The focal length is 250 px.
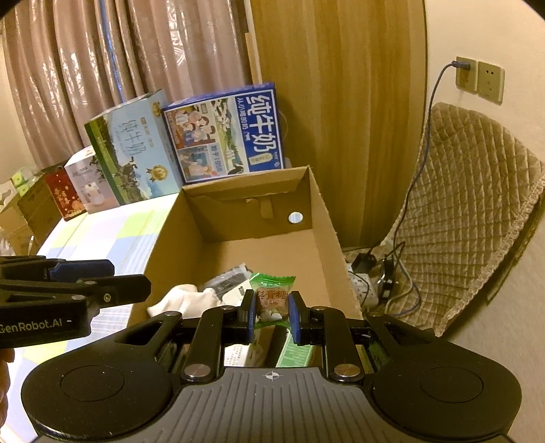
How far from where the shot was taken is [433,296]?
614mm

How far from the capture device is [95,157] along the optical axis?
0.54 meters

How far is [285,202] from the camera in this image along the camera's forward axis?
0.42m

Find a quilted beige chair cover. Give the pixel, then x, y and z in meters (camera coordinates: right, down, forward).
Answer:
(477,204), at (0.459, -0.070, 0.431)

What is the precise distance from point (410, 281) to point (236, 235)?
0.57 m

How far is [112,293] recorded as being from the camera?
13.6 cm

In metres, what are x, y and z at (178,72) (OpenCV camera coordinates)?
(-0.523, -0.919, 1.152)

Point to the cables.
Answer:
(410, 283)

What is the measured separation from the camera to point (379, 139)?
2.323 feet

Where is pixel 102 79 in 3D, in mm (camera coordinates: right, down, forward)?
(-1034, -954, 1087)

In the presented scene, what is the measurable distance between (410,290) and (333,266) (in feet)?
1.80

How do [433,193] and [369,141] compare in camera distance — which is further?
[369,141]

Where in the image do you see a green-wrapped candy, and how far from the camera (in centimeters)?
[271,296], 14.0 centimeters

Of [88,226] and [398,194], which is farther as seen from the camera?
[398,194]

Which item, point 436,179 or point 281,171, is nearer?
point 281,171

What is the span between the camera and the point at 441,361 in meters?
0.05

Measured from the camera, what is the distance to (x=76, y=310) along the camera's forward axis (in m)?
0.09

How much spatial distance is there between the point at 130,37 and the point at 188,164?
1.17 m

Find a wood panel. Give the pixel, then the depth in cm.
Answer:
[340,102], 62.5 cm

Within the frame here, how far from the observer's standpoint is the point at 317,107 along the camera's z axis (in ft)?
2.08

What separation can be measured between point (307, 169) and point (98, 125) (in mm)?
526
